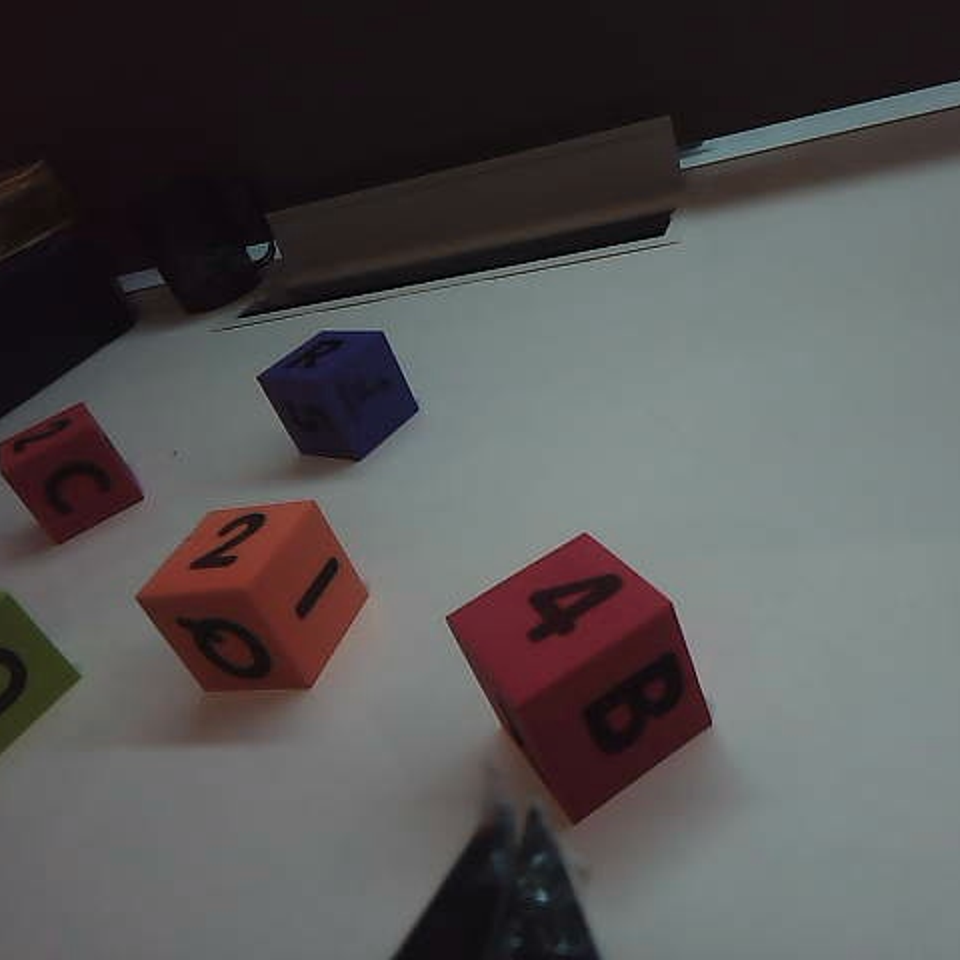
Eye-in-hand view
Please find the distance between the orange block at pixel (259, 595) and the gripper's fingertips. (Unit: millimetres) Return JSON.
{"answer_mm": 251}

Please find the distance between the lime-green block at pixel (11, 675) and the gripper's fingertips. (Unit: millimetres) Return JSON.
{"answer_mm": 355}

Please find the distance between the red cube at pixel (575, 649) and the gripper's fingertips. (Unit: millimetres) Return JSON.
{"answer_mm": 147}

